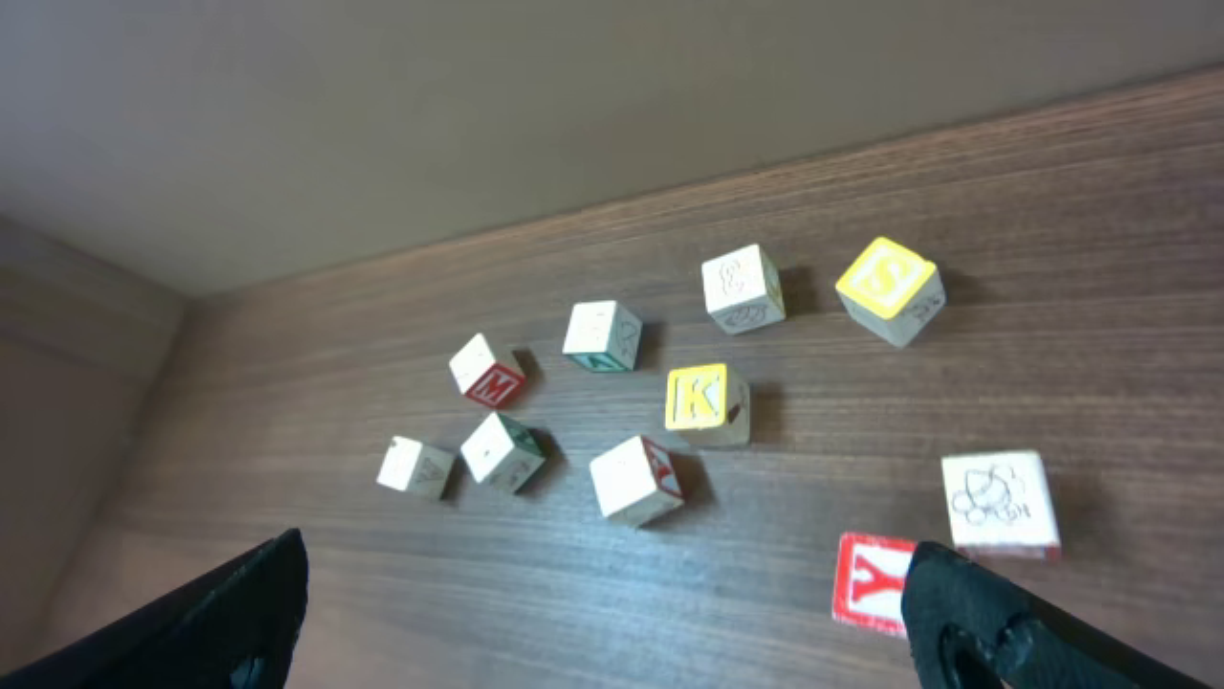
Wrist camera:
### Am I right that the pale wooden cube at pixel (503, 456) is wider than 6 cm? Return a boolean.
False

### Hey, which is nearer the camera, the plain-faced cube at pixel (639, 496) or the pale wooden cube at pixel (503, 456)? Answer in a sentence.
Weighing the plain-faced cube at pixel (639, 496) against the pale wooden cube at pixel (503, 456) for camera distance, the nearer is the plain-faced cube.

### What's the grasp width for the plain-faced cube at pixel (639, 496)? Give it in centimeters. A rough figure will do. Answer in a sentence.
The estimated width of the plain-faced cube at pixel (639, 496) is 4 cm.

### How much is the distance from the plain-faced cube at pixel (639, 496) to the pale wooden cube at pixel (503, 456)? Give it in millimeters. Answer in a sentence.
The pale wooden cube at pixel (503, 456) lies at a distance from the plain-faced cube at pixel (639, 496) of about 91 mm.

